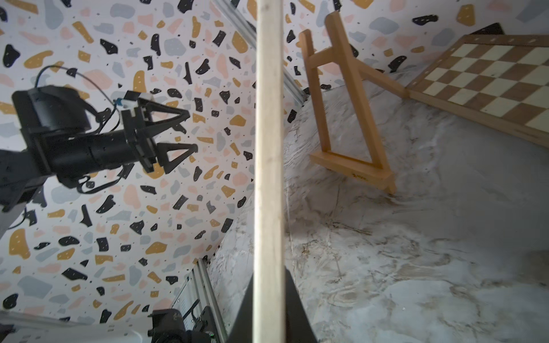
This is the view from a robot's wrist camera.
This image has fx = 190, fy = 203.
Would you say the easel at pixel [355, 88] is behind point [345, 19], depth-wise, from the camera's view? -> no
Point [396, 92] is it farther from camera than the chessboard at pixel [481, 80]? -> yes
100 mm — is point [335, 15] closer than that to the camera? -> no
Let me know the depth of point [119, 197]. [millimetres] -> 588 mm
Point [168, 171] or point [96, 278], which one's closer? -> point [168, 171]
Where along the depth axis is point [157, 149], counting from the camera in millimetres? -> 389 mm
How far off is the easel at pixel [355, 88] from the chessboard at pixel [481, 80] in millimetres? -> 196 mm
